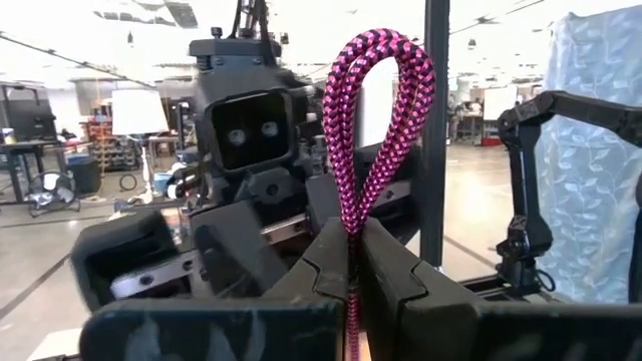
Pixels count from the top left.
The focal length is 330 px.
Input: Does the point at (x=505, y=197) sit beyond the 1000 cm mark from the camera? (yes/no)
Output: No.
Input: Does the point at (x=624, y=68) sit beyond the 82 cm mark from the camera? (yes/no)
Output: Yes.
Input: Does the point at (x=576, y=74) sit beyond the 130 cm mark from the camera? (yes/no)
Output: Yes.
